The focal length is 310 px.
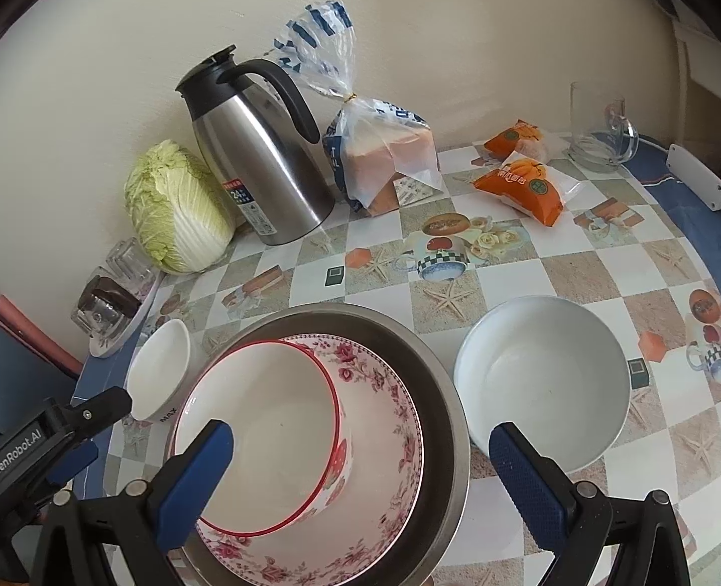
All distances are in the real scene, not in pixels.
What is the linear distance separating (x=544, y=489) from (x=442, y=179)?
1.173 ft

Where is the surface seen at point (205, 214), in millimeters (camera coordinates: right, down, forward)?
(-218, -117, 389)

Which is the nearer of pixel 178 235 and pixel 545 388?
pixel 545 388

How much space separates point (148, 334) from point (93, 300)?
154 mm

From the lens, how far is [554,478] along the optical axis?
2.43 inches

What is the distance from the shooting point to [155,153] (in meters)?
0.322

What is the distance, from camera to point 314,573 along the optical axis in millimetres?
121

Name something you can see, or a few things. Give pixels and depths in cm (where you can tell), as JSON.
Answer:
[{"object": "pink floral plate", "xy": [393, 421], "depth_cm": 17.6}, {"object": "red-rimmed bowl", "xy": [263, 430], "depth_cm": 19.9}, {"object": "napa cabbage", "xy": [177, 208], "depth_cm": 35.4}, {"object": "steel basin", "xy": [449, 394], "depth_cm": 15.6}, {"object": "steel thermos jug", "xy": [258, 154], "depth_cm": 32.6}, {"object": "glass mug", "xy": [599, 127]}]

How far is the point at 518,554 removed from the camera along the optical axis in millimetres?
123

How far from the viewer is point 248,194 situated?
35.3cm

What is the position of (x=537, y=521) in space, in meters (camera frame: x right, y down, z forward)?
(0.051, 0.062, 0.058)

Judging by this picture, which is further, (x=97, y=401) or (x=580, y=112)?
(x=580, y=112)

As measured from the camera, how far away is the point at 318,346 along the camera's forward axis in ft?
0.721

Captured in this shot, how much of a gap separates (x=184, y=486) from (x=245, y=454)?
0.145 m

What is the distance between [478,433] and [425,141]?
11.44 inches

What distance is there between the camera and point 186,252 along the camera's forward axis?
39.3cm

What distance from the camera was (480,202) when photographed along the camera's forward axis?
332 millimetres

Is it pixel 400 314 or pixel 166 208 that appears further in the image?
pixel 166 208
